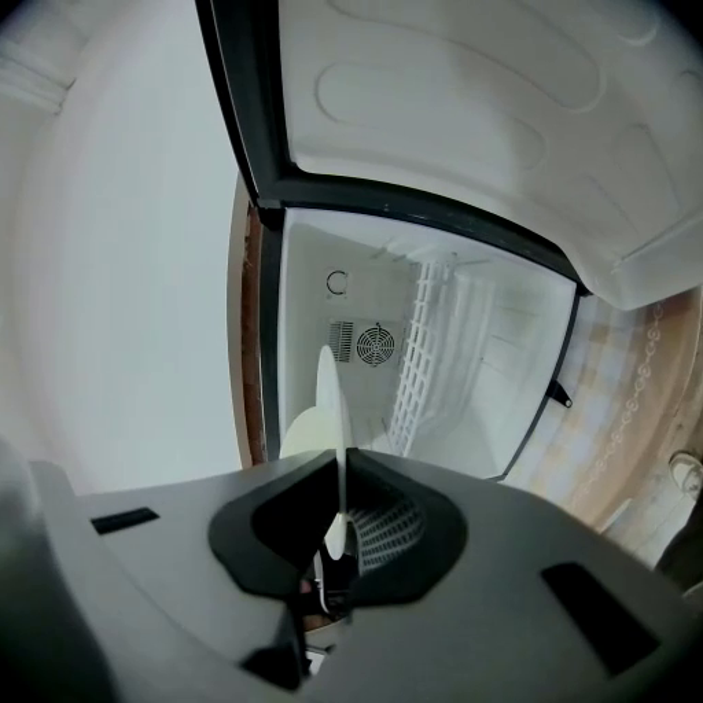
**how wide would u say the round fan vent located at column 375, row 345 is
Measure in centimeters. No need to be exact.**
8cm

